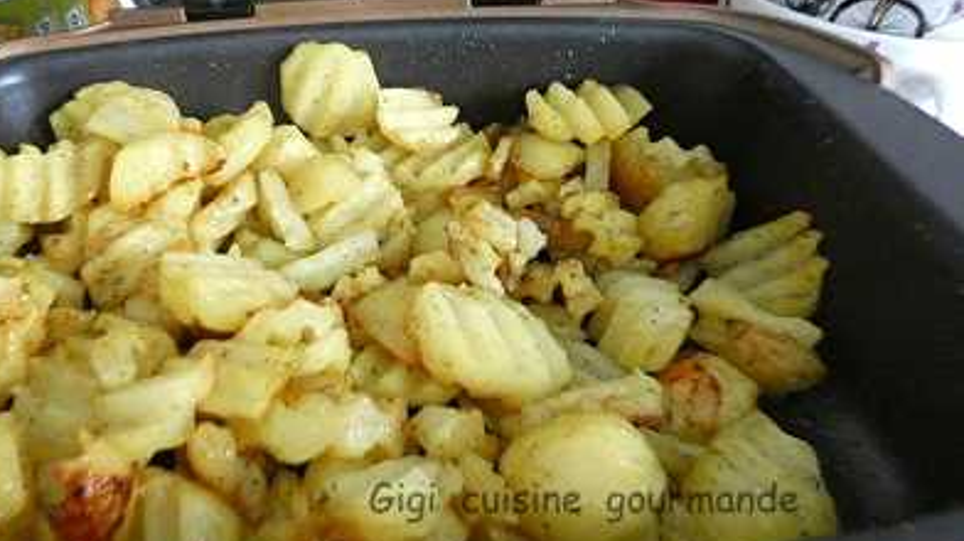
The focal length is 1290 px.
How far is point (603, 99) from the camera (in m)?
0.437
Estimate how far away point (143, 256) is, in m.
0.401
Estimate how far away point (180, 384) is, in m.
0.338
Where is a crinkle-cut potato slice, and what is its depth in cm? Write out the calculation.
Position in the image: (743, 490)
Edge pixels: (662, 532), (817, 463)
Span in the image = √((817 - 662)² + (532 - 463)²) = 170 px
Physical span ≈ 4.3 cm
Depth = focal length · physical span / span in the image = 1290 · 4.3 / 170 = 32.6 cm
